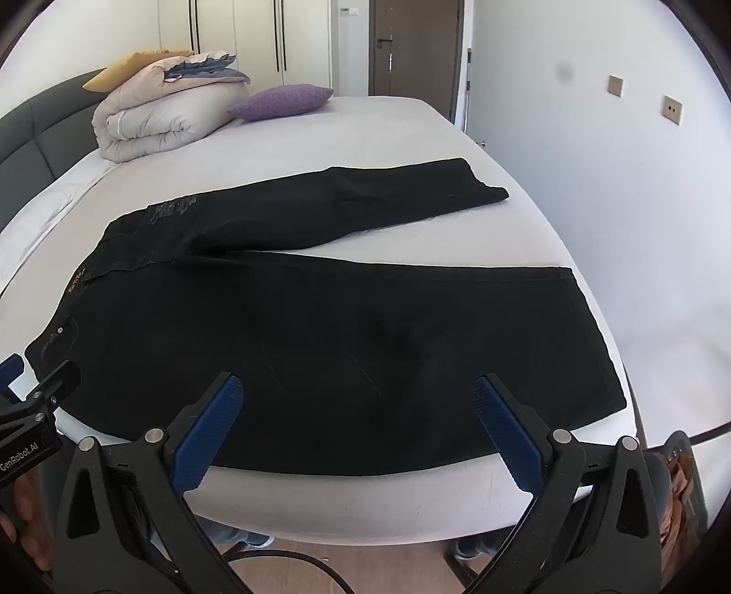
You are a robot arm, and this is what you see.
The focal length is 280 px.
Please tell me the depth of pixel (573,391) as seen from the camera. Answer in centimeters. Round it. roughly 20 centimeters
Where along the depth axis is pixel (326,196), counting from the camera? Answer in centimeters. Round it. roughly 41 centimeters
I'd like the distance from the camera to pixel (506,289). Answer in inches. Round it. roughly 11 inches
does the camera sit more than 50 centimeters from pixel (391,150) yes
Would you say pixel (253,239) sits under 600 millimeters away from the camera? yes
